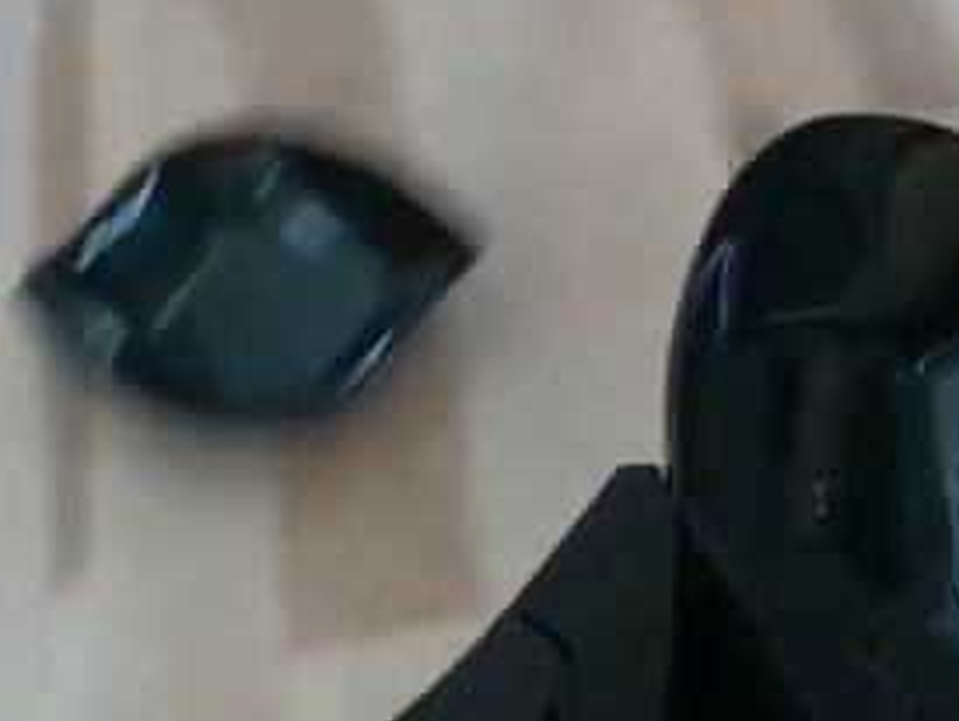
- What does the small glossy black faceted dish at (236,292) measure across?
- Approximately 7.4 centimetres.
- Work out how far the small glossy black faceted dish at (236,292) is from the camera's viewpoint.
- Its depth is about 27.2 centimetres.
